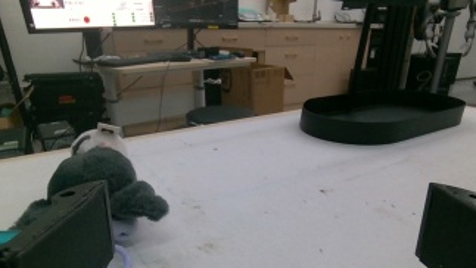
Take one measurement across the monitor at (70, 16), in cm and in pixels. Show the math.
Actual size ~ 58.3 cm
Edge pixels: (24, 16), (154, 16)
Size in the image = 154 - 24 = 130 px
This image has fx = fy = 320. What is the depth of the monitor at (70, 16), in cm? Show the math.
Distance = focal length * actual size / size in the image = 320 * 58.3 / 130 = 143.5 cm
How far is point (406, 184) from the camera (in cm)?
30.2
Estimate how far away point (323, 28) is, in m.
2.837
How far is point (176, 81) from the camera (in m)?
2.019
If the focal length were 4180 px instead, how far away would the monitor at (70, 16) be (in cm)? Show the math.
Distance = focal length * actual size / size in the image = 4180 * 58.3 / 130 = 1874.6 cm
